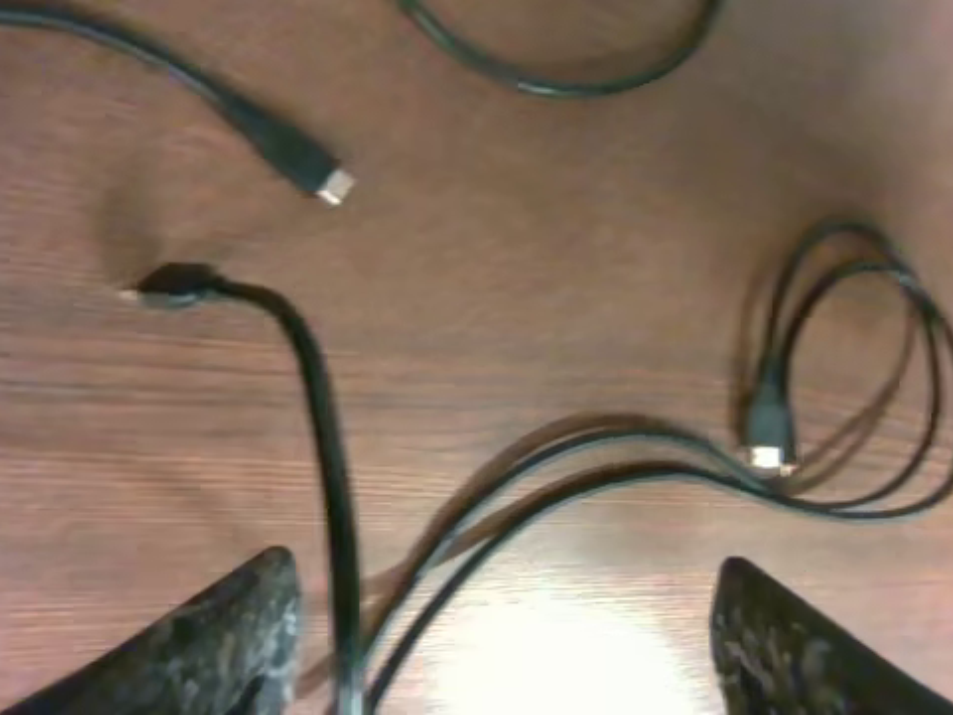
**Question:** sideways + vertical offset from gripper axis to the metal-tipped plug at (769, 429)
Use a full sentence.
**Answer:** The sideways and vertical offset from the gripper's axis to the metal-tipped plug at (769, 429) is 12.0 centimeters to the right and 9.4 centimeters down.

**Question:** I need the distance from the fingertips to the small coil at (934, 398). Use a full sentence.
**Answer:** The gap from the gripper tips to the small coil at (934, 398) is around 37.8 centimeters.

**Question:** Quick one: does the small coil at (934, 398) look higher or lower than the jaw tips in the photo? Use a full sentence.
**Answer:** The small coil at (934, 398) is higher in the photo.

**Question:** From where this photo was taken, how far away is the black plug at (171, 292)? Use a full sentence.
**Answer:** Relative to the camera, the black plug at (171, 292) sits at a depth of 20.0 centimeters.

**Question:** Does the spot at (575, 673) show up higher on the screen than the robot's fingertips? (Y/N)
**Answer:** N.

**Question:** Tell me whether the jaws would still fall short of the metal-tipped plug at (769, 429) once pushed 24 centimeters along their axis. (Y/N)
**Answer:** N

